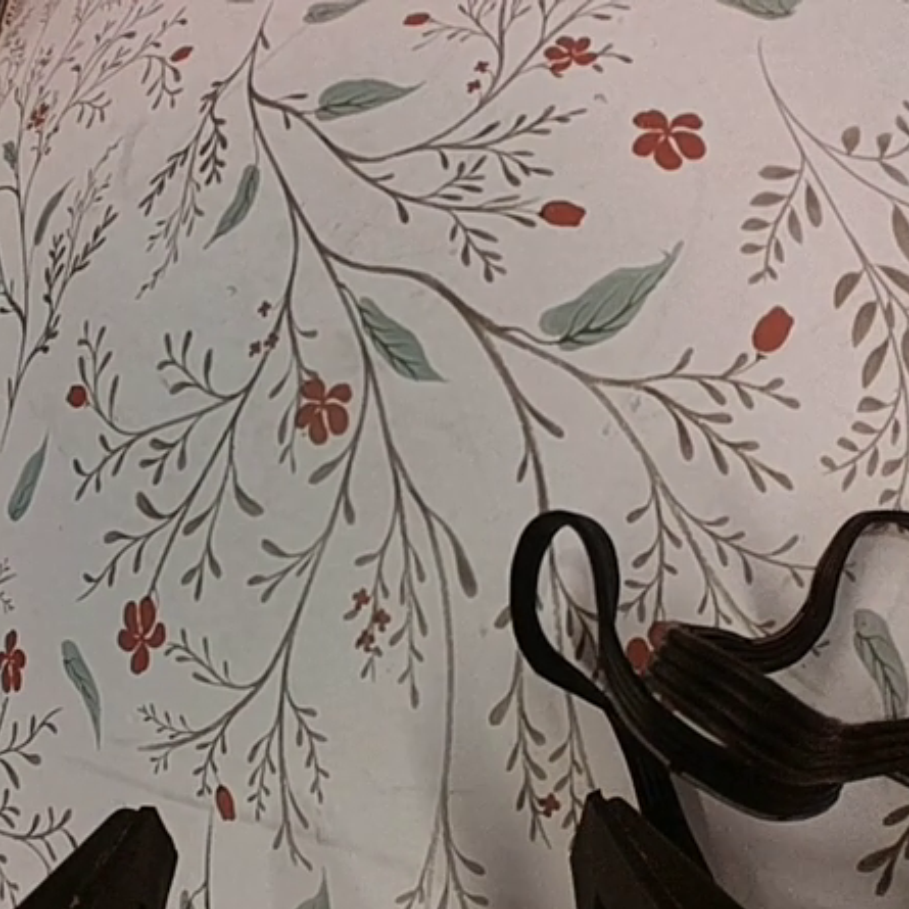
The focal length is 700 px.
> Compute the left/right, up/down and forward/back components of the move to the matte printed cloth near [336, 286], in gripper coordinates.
0.6 centimetres to the left, then 6.2 centimetres up, then 10.0 centimetres forward
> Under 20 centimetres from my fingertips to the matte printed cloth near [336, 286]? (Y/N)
Y
